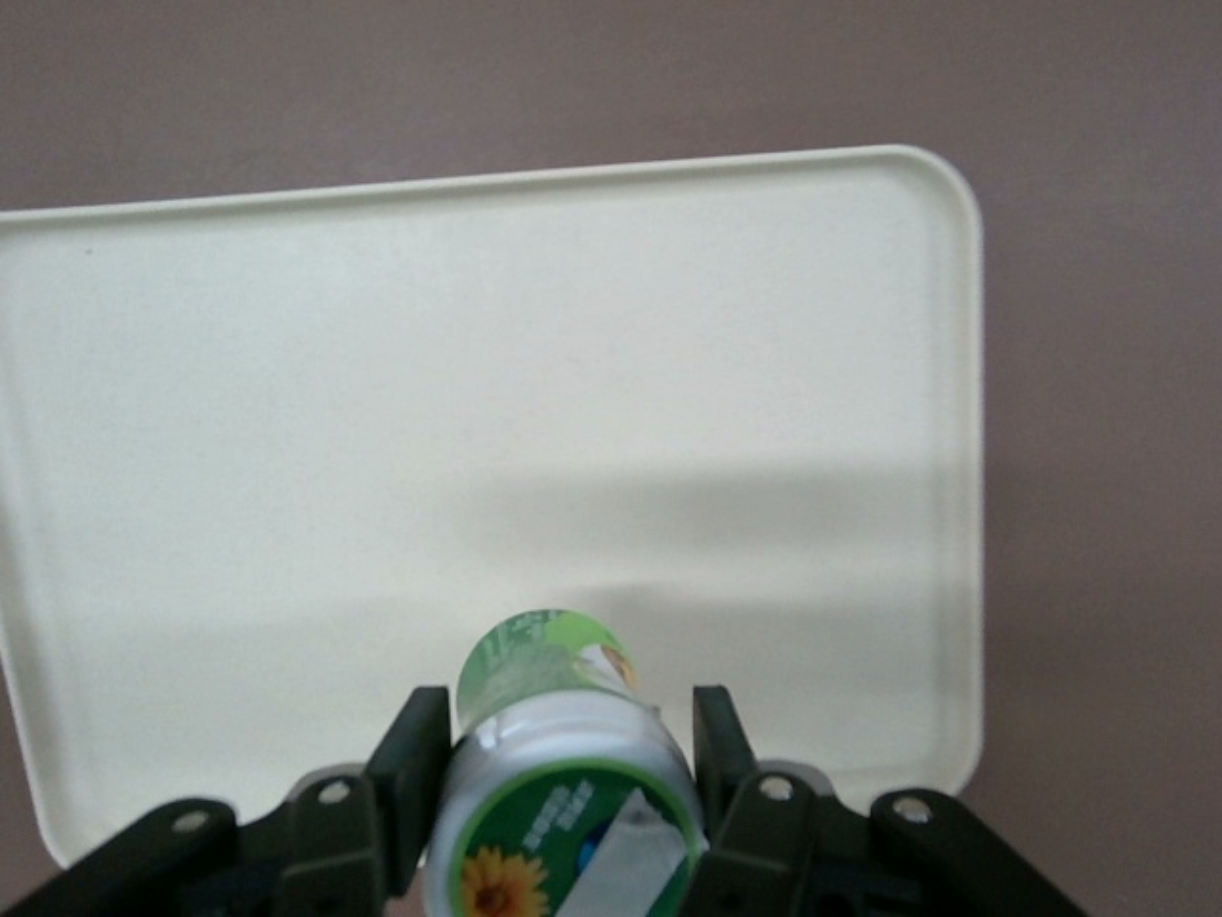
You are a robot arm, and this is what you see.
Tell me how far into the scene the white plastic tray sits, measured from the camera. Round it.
29 cm
